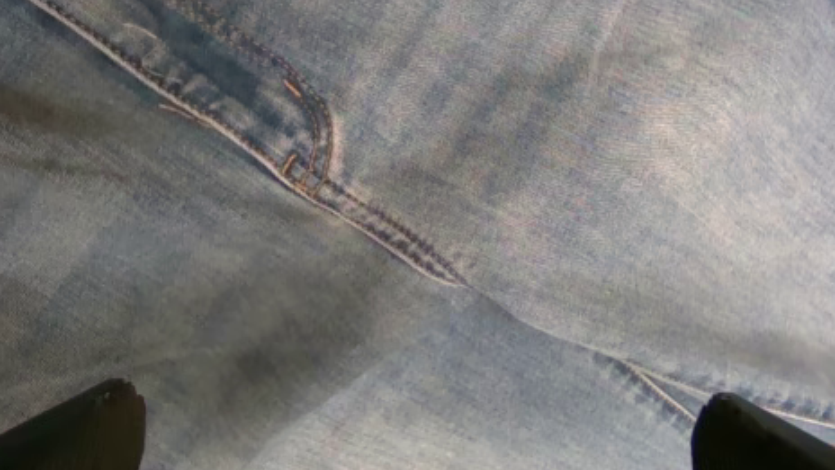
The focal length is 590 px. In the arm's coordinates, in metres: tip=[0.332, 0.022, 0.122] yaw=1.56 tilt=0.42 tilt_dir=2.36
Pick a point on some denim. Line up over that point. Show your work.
Denim: pixel (447, 170)
Where the gripper would land: (316, 242)
Offset right in the picture: about 0.051 m
Offset up in the picture: about 0.027 m
Picture right, in the arm's axes = (cos(yaw), sin(yaw)) = (cos(1.56), sin(1.56)) = (0.011, 1.000)
Picture up, in the arm's axes = (-sin(yaw), cos(yaw)) = (-1.000, 0.011)
Move = offset right * picture right + offset up * picture up = 0.051 * (0.011, 1.000) + 0.027 * (-1.000, 0.011) = (-0.026, 0.051) m
Target = tip + move = (0.332, 0.022) + (-0.026, 0.051) = (0.306, 0.073) m
Distance to move = sqrt((-0.026)^2 + 0.051^2) = 0.057 m
Already lined up (within 0.02 m)? 0.057 >= 0.02, so no
